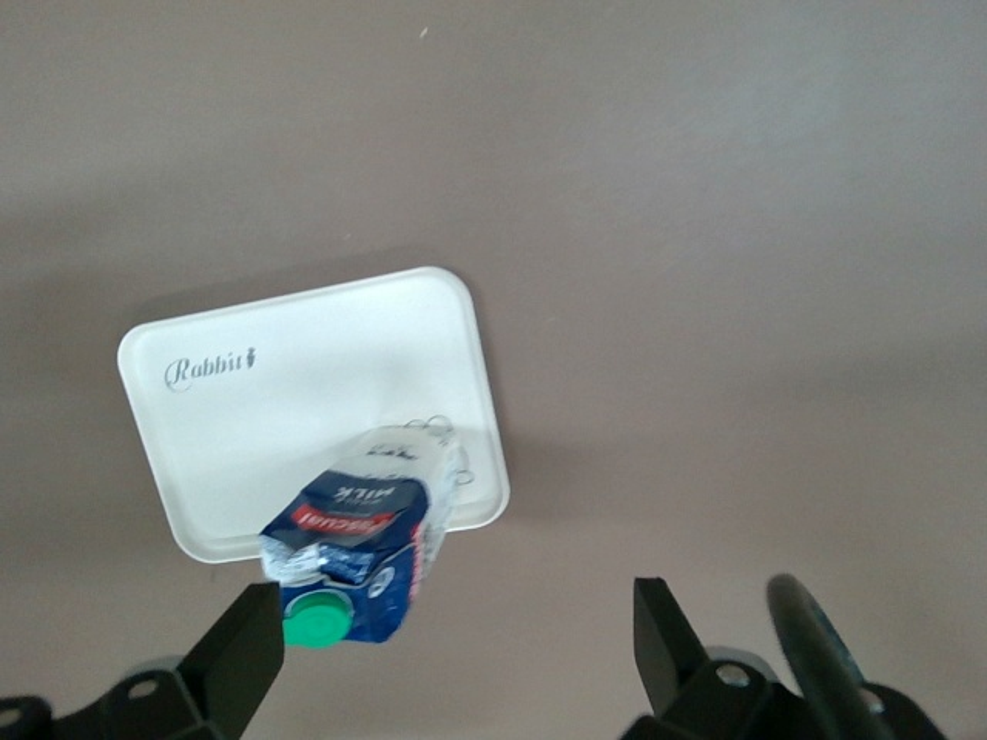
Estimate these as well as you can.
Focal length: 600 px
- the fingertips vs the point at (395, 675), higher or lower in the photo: Higher.
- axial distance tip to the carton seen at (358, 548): 13.4 cm.
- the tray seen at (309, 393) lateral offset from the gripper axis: 14.0 cm left.
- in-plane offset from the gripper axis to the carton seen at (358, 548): 5.8 cm left, 4.5 cm down.
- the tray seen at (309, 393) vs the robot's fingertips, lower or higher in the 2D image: Higher.
